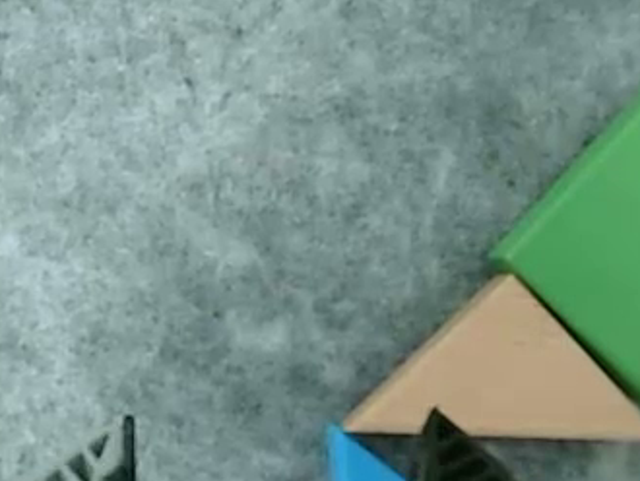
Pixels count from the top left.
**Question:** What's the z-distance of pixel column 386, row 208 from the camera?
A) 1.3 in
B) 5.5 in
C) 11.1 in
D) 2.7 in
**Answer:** B) 5.5 in

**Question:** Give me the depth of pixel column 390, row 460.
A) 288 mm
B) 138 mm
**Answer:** B) 138 mm

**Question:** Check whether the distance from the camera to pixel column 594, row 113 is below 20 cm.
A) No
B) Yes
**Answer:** B) Yes

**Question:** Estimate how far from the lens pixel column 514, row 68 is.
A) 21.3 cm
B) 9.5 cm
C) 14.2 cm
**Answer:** C) 14.2 cm

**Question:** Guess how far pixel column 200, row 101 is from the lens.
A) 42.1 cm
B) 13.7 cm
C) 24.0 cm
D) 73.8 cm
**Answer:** B) 13.7 cm

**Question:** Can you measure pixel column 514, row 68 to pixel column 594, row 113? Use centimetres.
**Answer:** 1.4 cm.

